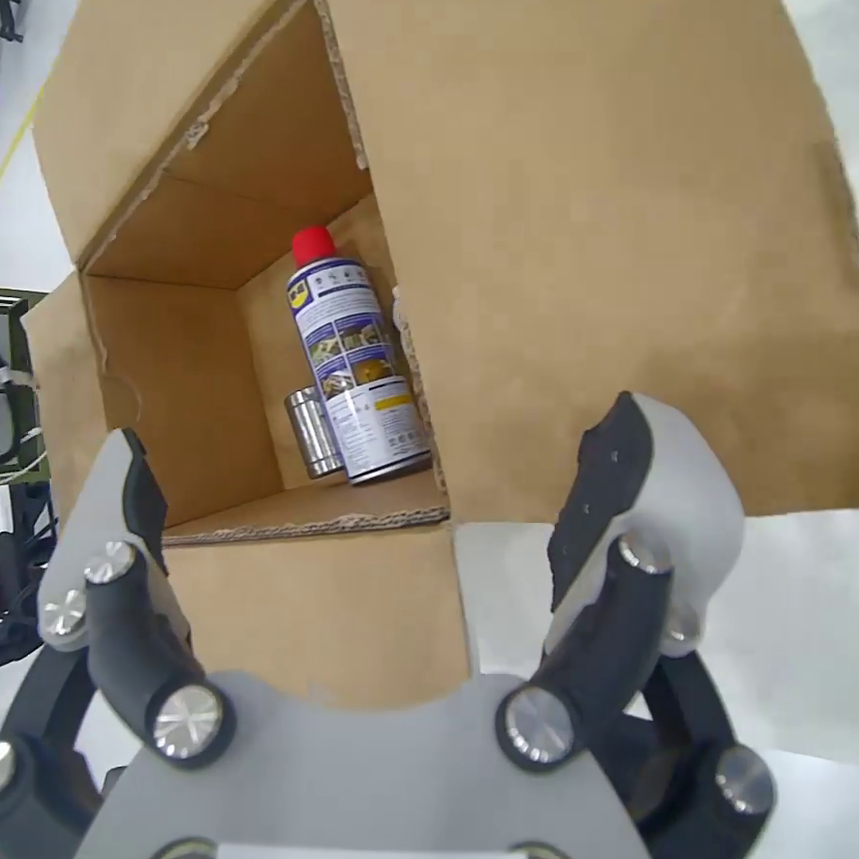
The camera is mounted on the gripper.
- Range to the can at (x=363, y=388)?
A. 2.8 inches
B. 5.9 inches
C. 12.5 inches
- C
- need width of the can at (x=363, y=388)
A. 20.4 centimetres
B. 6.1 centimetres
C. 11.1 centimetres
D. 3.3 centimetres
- B
